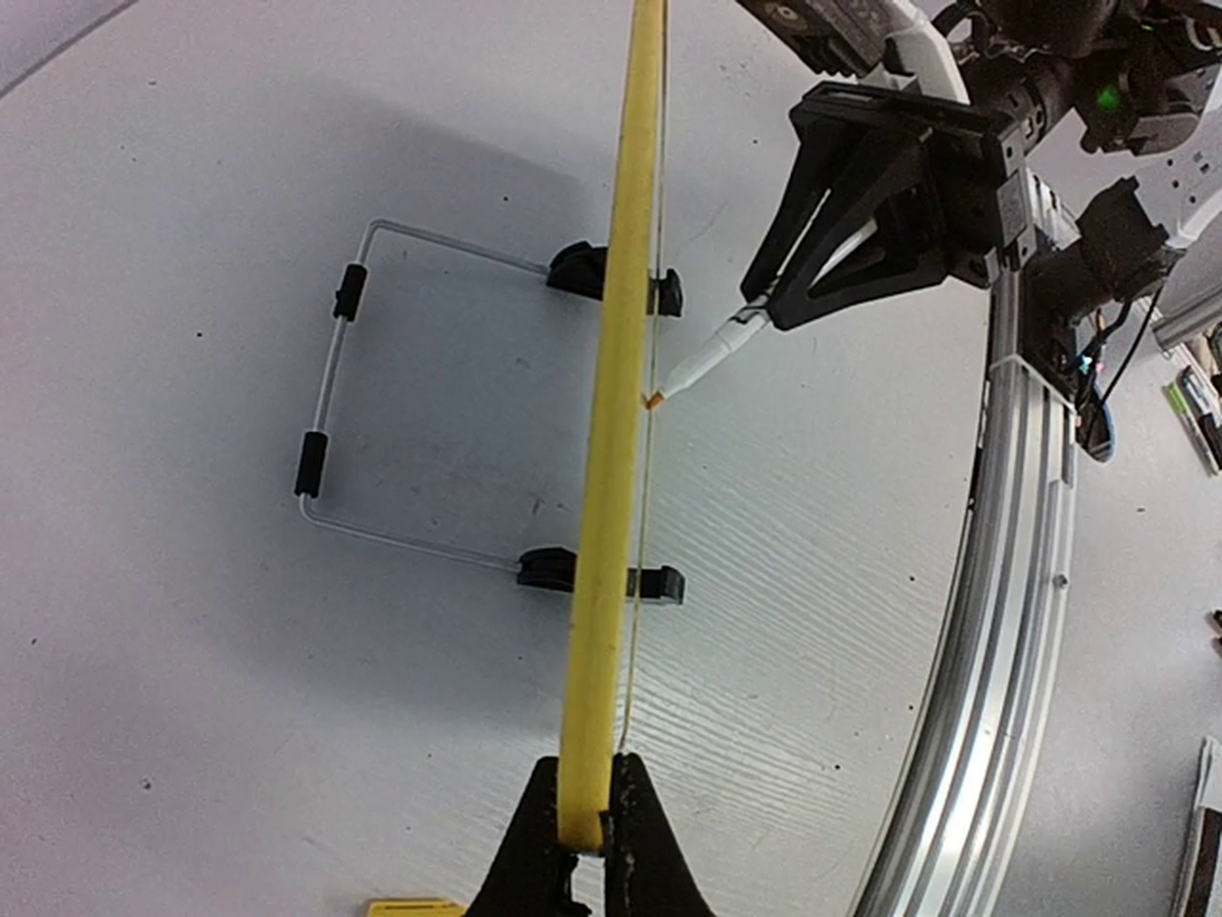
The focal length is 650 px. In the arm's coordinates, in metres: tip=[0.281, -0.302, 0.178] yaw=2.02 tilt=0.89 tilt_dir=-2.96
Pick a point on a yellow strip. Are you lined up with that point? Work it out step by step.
Yellow strip: pixel (587, 736)
Where the gripper would land if lowered straight down: (465, 733)
Offset right in the image ≈ -0.012 m, ignoring height (the point only appears right of the landing spot because of the viewpoint)
Offset up in the image ≈ 0.008 m
Image right, in the arm's axes = (cos(yaw), sin(yaw)) = (cos(2.02), sin(2.02)) = (-0.434, 0.901)
Image up, in the arm's axes = (-sin(yaw), cos(yaw)) = (-0.901, -0.434)
Move = offset right · image right + offset up · image up = -0.012 · (-0.434, 0.901) + 0.008 · (-0.901, -0.434) = (-0.002, -0.014) m
Goal = tip + move = (0.281, -0.302) + (-0.002, -0.014) = (0.279, -0.316) m
Length of the move = √((-0.002)² + (-0.014)²) = 0.014 m
Lined up (within 0.02 m)? 0.014 < 0.02, so yes
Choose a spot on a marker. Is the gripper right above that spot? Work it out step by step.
Marker: pixel (753, 316)
Where the gripper would land if lowered straight down: (465, 733)
Offset right in the image ≈ 0.078 m
Offset up in the image ≈ 0.142 m
Image right, in the arm's axes = (cos(yaw), sin(yaw)) = (cos(2.02), sin(2.02)) = (-0.434, 0.901)
Image up, in the arm's axes = (-sin(yaw), cos(yaw)) = (-0.901, -0.434)
Move = offset right · image right + offset up · image up = 0.078 · (-0.434, 0.901) + 0.142 · (-0.901, -0.434) = (-0.162, 0.009) m
Goal = tip + move = (0.281, -0.302) + (-0.162, 0.009) = (0.119, -0.293) m
Length of the move = √((-0.162)² + 0.009²) = 0.162 m
Lined up (within 0.02 m)? 0.162 ≥ 0.02, so no
